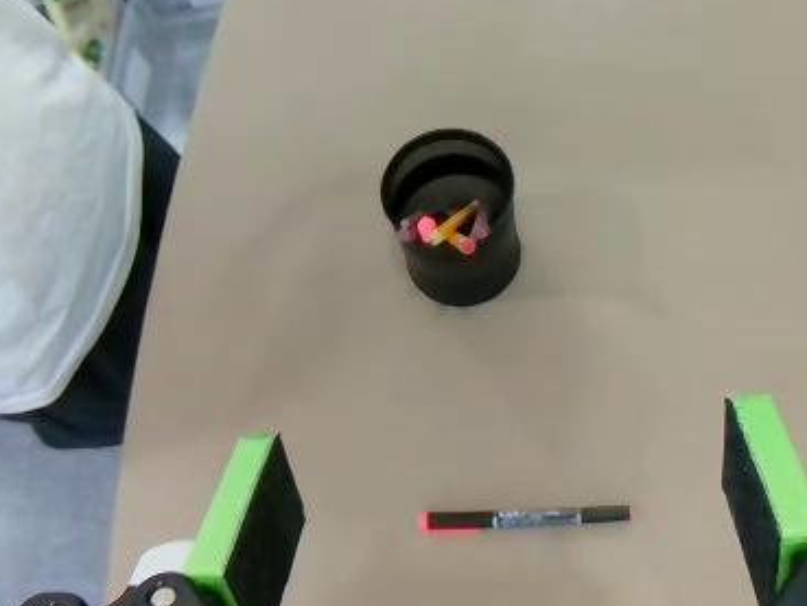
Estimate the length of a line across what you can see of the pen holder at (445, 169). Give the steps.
Physical span ~ 11.9 cm
Opposite edges: (442, 130), (457, 304)
Apparent span = sqrt((457 - 442)**2 + (304 - 130)**2) = 175 px
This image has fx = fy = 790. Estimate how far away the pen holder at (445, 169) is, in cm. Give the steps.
Distance = focal length * physical span / apparent span = 790 * 11.9 / 175 = 53.7 cm
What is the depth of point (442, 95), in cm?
63.4
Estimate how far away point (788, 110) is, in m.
0.60
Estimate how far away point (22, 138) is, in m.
0.57
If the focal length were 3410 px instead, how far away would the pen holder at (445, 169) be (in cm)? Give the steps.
Distance = focal length * physical span / apparent span = 3410 * 11.9 / 175 = 231.9 cm
